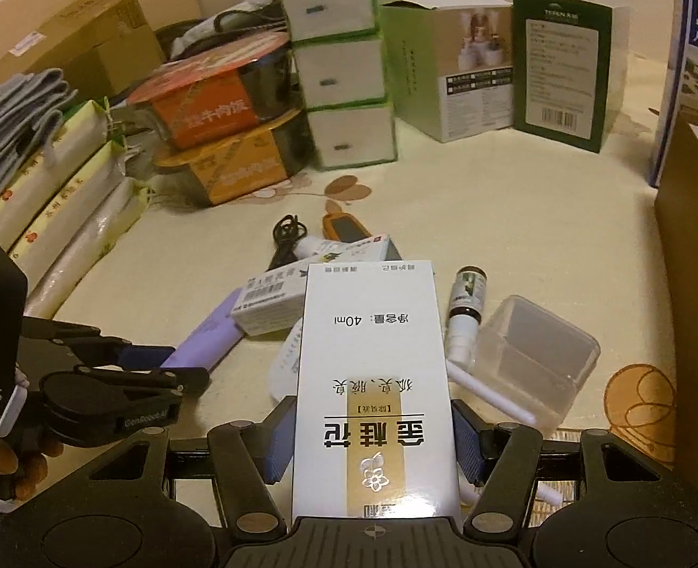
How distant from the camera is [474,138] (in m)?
0.491

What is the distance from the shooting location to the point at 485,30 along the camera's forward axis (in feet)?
1.316

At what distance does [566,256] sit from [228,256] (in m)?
0.323

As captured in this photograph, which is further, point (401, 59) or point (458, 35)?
point (401, 59)

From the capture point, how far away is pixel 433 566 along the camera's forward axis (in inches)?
1.78

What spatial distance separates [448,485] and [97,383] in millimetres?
177

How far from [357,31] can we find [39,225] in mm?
423

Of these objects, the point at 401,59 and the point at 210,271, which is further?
the point at 401,59

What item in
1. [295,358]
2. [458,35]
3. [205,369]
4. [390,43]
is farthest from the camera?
[390,43]

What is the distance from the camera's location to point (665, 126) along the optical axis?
0.322 m

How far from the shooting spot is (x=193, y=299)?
1.177ft

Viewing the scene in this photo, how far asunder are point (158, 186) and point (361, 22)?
0.393m

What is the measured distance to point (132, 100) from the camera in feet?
1.238

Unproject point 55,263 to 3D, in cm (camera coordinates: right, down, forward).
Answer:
(-36.8, -3.2, 40.4)

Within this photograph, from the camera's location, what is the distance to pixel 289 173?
0.488 meters

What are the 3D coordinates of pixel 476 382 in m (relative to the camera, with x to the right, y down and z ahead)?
(0.066, 0.051, 0.197)

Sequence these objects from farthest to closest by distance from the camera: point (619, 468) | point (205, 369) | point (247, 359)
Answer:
point (247, 359), point (205, 369), point (619, 468)

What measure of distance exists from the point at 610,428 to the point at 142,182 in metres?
0.627

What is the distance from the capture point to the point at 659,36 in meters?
0.722

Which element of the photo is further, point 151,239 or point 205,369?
point 151,239

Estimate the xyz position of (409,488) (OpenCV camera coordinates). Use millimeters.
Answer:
(18, 61, 109)

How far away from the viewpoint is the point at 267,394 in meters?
0.269

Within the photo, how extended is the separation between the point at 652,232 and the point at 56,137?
2.236ft
